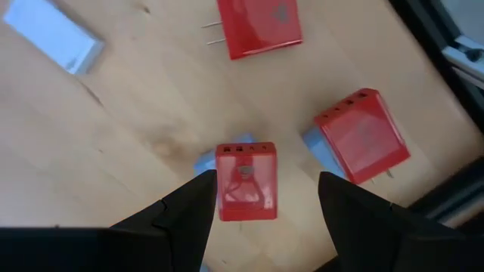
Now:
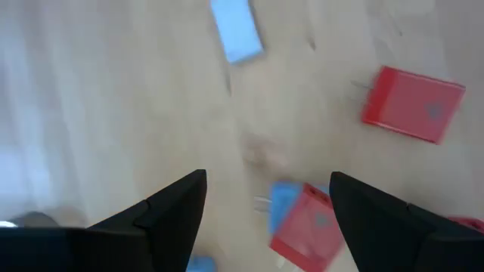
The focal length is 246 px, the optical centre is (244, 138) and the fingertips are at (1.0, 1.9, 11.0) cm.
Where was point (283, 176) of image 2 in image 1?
[202, 149]
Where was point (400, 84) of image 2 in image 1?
[244, 1]
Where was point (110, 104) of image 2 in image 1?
out of view
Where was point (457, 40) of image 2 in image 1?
out of view
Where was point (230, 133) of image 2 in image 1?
[129, 142]
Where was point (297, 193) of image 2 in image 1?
[215, 158]
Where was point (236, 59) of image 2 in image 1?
[77, 67]
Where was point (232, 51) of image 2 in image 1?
[70, 60]
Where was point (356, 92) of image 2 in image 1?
[213, 34]
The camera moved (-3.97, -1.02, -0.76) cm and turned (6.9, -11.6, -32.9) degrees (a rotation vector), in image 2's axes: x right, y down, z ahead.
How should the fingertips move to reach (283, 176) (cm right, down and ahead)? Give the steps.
Same point in image 1: (202, 149)
Lens distortion: small
Corrected for the turn = (202, 149) rotated by (-6.9, 11.6, 32.9) degrees = (242, 166)
Parallax in x = 242 - 283 = -41 px
Pixels from centre = 242 - 244 = -2 px
Depth = (focal length * move right - pixels from centre * move ahead) / parallax = (246 * (-3.97) - (-2) * (-0.76)) / (-41) = (-976.62 - 1.52) / (-41) = -978.14 / (-41) = 23.9 cm
Right of the camera = (x - centre x) * depth / focal length = (283 - 244) * 23.9 / 246 = 3.8 cm
Down from the camera = (y - centre y) * depth / focal length = (176 - 138) * 23.9 / 246 = 3.7 cm
From the fingertips = (right, down, depth) - fingertips = (3.8, 3.7, 23.9) - (1.0, 1.9, 11.0) = (2.8, 1.8, 12.9) cm
Would closing now pinch that exact spot? no
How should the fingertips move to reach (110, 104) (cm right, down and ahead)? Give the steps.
Same point in image 1: out of view, so can't triangulate
Depth by eye ~ 29.8 cm
Right of the camera ~ -16.4 cm
Down from the camera ~ -4.1 cm
From the fingertips = (right, down, depth) - fingertips = (-16.4, -4.1, 29.8) - (1.0, 1.9, 11.0) = (-17.4, -6.0, 18.8) cm
Would closing now pinch that exact spot? no
